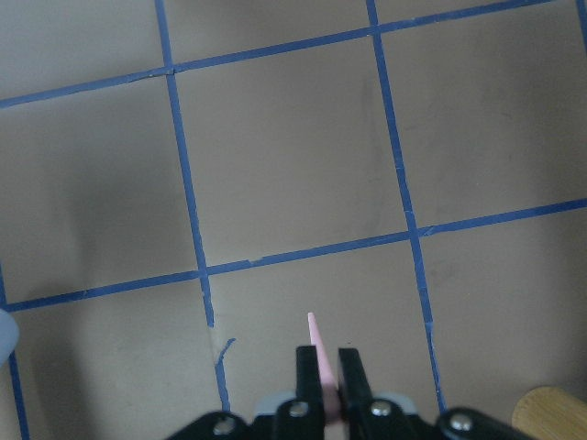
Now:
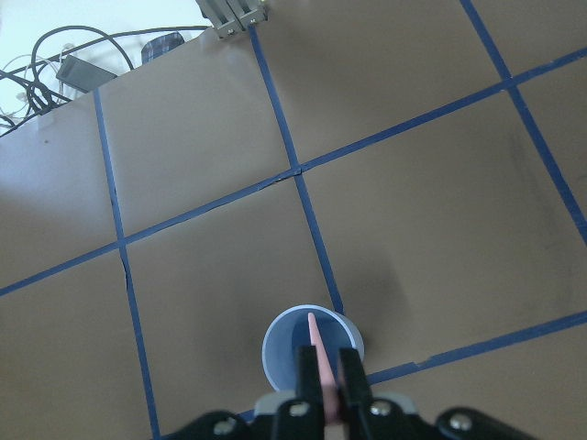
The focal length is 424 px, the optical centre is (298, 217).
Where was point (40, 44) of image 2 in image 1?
out of view
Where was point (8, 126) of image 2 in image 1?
out of view
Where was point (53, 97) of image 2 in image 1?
out of view
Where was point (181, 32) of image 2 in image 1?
out of view
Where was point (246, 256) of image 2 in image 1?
[108, 146]
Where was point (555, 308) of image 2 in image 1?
[364, 229]
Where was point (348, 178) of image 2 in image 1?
[219, 88]
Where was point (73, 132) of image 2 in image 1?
out of view
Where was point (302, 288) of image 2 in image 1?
[160, 185]
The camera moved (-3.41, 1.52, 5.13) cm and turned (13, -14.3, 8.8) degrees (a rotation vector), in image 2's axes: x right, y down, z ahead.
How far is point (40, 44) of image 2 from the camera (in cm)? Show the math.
Same point in image 1: out of view, so can't triangulate
Estimated depth ~ 74.0 cm
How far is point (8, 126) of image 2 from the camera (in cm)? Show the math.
Same point in image 1: out of view, so can't triangulate
Estimated depth ~ 68.0 cm
